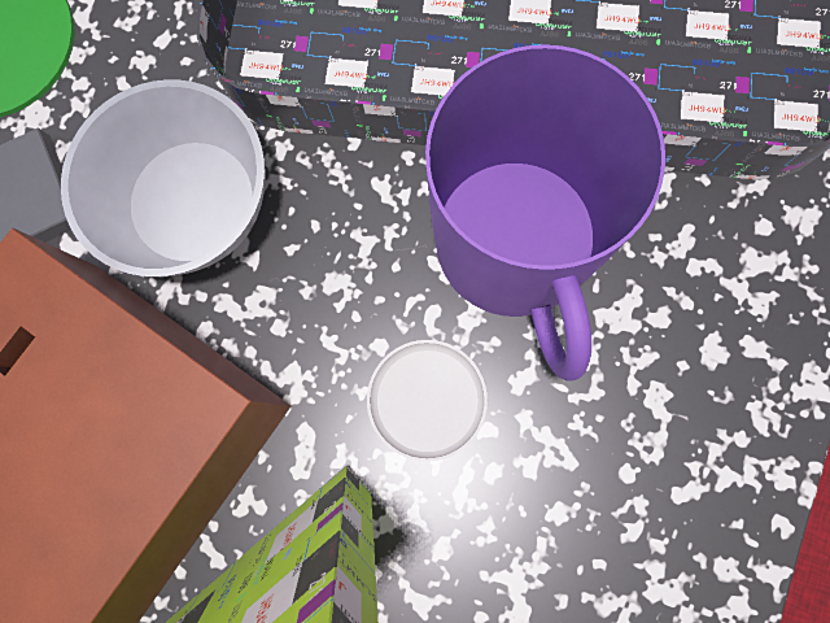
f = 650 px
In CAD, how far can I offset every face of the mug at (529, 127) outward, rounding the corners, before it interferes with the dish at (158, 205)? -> Around 9 centimetres.
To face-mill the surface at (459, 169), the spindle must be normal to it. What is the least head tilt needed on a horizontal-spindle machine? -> Around 1 deg.
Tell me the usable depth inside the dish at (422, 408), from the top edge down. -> Around 1 centimetre.
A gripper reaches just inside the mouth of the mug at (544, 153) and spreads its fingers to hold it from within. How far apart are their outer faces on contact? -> Around 9 centimetres.
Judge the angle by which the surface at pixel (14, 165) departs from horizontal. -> Around 0 deg.
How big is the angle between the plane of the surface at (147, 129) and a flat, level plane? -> Around 68 deg.
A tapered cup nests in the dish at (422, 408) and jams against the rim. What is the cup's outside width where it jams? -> Around 6 centimetres.
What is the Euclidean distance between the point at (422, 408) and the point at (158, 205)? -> Around 19 centimetres.
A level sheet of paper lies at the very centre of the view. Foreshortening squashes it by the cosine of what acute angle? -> Around 10 deg.
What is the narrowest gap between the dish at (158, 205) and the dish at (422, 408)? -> Around 10 centimetres.
